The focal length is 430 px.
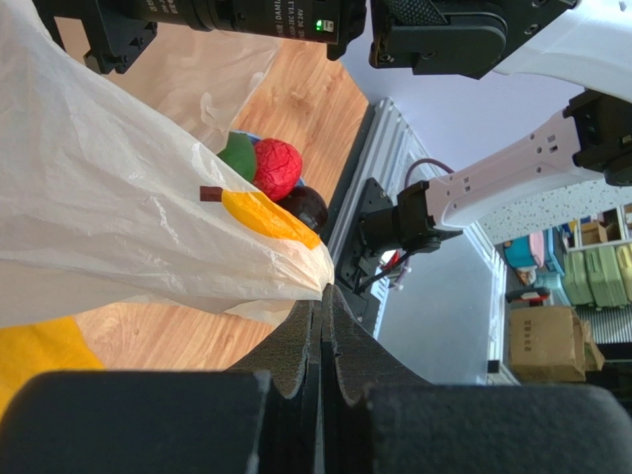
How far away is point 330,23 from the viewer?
192 mm

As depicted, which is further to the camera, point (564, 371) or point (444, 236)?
point (564, 371)

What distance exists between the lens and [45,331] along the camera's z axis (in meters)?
0.31

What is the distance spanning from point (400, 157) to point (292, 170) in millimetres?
390

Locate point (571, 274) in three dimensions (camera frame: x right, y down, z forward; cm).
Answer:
(219.4, 32.6, 360.8)

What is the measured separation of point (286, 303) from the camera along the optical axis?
0.466 ft

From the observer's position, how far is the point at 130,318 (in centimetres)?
36.7

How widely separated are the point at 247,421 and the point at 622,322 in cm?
433.7

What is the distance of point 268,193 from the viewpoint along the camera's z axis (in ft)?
1.51

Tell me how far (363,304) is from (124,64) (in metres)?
0.46

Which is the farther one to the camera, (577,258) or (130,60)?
(577,258)

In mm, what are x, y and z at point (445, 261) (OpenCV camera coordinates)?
(258, 48, 846)

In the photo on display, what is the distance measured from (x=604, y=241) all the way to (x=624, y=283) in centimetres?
43.3

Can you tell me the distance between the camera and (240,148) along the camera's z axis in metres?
0.41

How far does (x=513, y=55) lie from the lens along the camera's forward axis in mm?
216

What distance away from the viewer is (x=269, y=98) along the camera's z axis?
56.1cm

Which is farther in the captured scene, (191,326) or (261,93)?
(261,93)
